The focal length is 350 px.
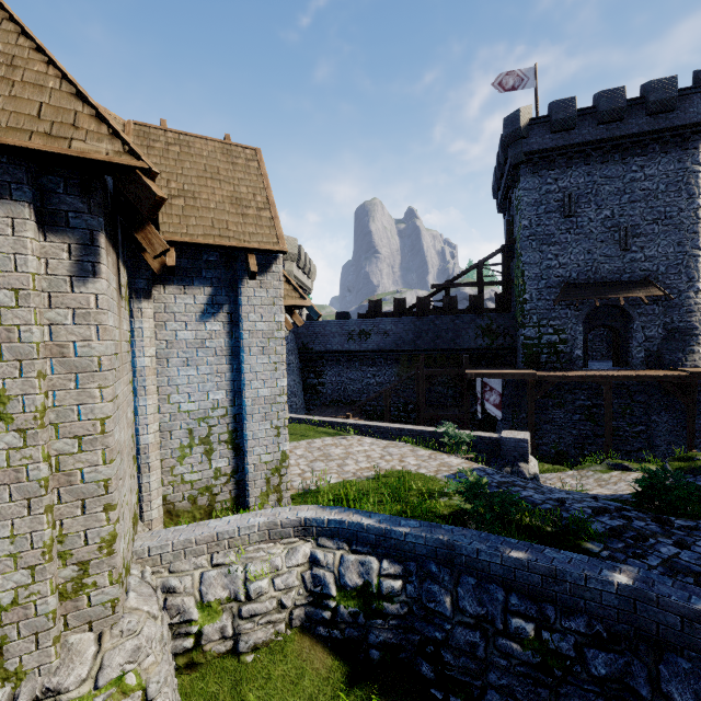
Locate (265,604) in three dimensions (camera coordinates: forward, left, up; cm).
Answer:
(573, 139, -414)

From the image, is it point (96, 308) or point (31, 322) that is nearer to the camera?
point (31, 322)

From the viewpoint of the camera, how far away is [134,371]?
22.0 ft

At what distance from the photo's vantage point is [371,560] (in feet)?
19.7

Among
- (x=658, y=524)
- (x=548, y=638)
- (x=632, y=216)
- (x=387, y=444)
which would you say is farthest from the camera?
(x=632, y=216)

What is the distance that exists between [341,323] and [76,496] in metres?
25.4

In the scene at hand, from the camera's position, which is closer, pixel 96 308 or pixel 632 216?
pixel 96 308

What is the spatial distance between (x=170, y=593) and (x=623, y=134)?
30.4 m

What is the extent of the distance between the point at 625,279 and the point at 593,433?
9.90 m

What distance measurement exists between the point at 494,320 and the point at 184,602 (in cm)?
2564

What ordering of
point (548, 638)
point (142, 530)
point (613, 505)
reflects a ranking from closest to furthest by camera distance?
point (548, 638) < point (142, 530) < point (613, 505)

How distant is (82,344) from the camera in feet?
13.5

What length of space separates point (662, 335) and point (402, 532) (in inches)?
963

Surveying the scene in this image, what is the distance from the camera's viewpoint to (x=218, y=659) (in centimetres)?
552

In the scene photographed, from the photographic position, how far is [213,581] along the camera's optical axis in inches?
225

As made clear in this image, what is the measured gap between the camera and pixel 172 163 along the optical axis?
788cm

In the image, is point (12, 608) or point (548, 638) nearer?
point (12, 608)

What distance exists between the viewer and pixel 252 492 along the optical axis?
7.82 metres

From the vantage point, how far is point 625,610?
15.1 feet

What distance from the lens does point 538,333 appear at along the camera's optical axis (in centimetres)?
2375

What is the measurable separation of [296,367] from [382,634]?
78.6 ft

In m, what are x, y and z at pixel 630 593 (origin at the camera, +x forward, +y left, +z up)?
(4.58, -3.66, -3.17)

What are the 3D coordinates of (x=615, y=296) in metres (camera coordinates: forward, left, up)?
(21.77, -16.43, 3.37)
